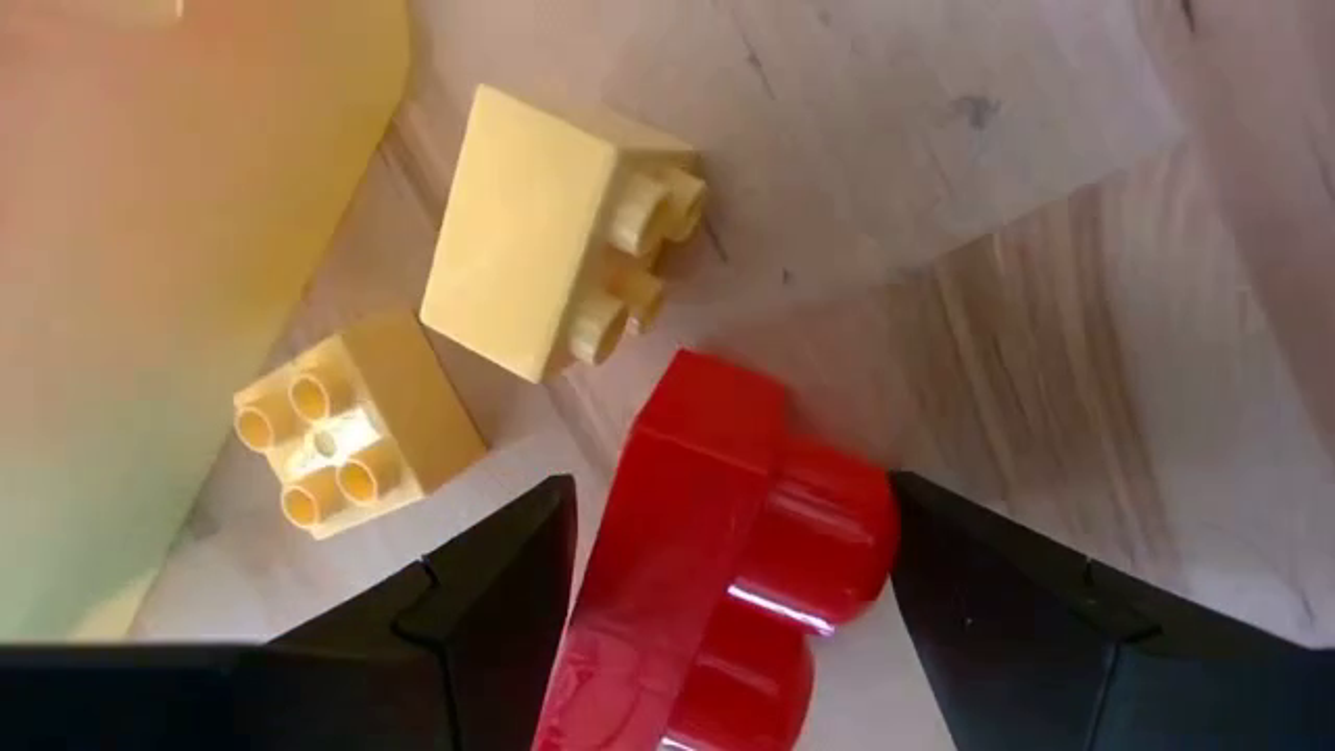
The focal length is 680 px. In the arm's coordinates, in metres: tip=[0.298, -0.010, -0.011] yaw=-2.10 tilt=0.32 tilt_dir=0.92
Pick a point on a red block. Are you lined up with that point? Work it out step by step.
Red block: pixel (747, 535)
Going straight down, the gripper lands at: (735, 499)
Offset right in the picture ≈ 0.007 m
Offset up in the picture ≈ 0.006 m (measured in the arm's xy plane; from this camera angle, the point appears below the landing spot)
Picture right, in the arm's axes = (cos(yaw), sin(yaw)) = (cos(-2.10), sin(-2.10)) = (-0.505, -0.863)
Picture up, in the arm's axes = (-sin(yaw), cos(yaw)) = (0.863, -0.505)
Move = offset right × picture right + offset up × picture up = 0.007 × (-0.505, -0.863) + 0.006 × (0.863, -0.505) = (0.002, -0.009) m
New position = tip + move = (0.298, -0.010) + (0.002, -0.009) = (0.300, -0.019) m
Length of the move = √(0.002² + (-0.009)²) = 0.009 m
Lined up (within 0.02 m)? 0.009 < 0.02, so yes
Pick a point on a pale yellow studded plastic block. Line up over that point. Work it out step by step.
Pale yellow studded plastic block: pixel (355, 420)
Going straight down, the gripper lands at: (735, 499)
Offset right in the picture ≈ -0.064 m
Offset up in the picture ≈ 0.012 m
Picture right, in the arm's axes = (cos(yaw), sin(yaw)) = (cos(-2.10), sin(-2.10)) = (-0.505, -0.863)
Picture up, in the arm's axes = (-sin(yaw), cos(yaw)) = (0.863, -0.505)
Move = offset right × picture right + offset up × picture up = -0.064 × (-0.505, -0.863) + 0.012 × (0.863, -0.505) = (0.043, 0.049) m
New position = tip + move = (0.298, -0.010) + (0.043, 0.049) = (0.341, 0.039) m
Length of the move = √(0.043² + 0.049²) = 0.065 m
Lined up before moving (within 0.02 m)? 0.065 ≥ 0.02, so no
